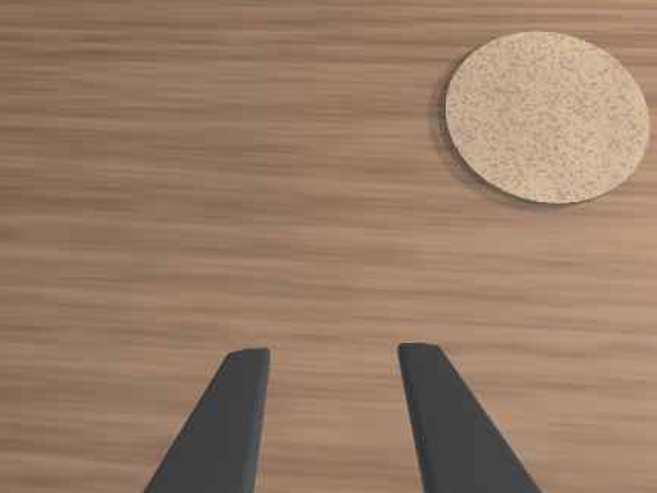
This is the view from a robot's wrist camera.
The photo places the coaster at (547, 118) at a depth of 30.4 cm.
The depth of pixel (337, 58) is 32.9 cm.
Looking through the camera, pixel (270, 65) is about 33.0 cm away.
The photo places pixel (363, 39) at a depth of 33.3 cm.
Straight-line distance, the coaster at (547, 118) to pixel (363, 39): 11.0 cm.
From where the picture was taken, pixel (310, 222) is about 29.6 cm away.
